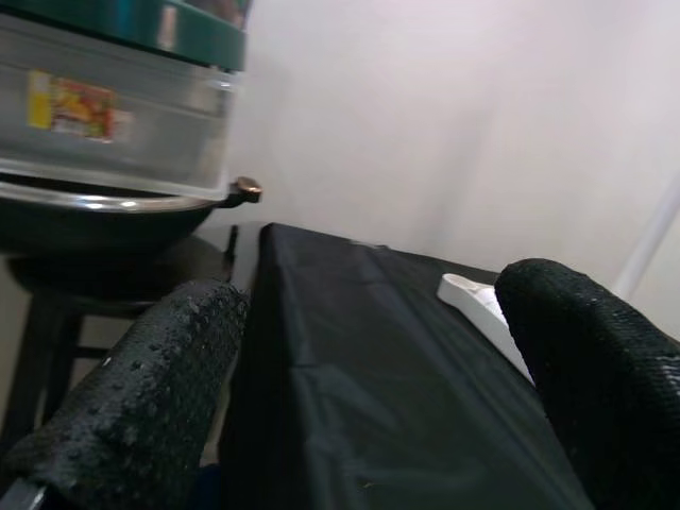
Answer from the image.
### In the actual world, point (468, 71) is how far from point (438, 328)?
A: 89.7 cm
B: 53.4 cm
B

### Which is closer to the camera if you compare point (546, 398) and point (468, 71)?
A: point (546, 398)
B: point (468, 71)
A

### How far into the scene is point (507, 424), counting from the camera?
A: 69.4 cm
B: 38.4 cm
B

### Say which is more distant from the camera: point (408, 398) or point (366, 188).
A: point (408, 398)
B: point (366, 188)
B

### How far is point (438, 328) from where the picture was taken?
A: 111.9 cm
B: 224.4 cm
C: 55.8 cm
C

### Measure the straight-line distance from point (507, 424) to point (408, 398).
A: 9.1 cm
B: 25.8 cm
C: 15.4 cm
A

